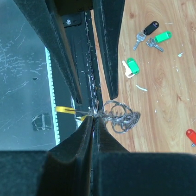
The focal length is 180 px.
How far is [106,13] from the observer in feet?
0.33

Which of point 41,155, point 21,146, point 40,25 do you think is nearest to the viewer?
point 41,155

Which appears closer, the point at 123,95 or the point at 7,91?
the point at 123,95

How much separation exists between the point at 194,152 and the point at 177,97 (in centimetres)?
15.1

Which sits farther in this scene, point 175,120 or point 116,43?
point 175,120

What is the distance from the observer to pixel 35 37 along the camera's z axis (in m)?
0.54

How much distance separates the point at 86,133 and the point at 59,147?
2.4 centimetres

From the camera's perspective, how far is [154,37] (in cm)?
49.2

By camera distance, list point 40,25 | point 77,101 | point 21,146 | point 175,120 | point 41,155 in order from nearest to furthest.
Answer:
point 41,155, point 40,25, point 77,101, point 175,120, point 21,146

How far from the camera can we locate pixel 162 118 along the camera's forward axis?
0.48 metres

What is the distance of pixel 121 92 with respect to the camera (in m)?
0.50

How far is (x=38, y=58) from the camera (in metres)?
0.54

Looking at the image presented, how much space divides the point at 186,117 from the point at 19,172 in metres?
0.50

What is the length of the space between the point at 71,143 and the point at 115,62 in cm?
5.9

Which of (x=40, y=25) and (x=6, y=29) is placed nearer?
(x=40, y=25)

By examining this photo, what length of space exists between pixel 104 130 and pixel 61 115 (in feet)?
1.37

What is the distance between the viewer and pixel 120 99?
496 millimetres

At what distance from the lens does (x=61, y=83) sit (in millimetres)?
520

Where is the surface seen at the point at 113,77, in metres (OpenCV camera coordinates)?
(0.011, -0.014, 0.123)

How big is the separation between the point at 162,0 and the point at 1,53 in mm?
496

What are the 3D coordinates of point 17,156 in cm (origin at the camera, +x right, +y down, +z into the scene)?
(-1.5, 1.1, 3.3)

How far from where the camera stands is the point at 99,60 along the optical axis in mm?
512

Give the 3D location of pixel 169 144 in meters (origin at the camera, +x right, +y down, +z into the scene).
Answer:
(0.188, 0.123, 0.469)
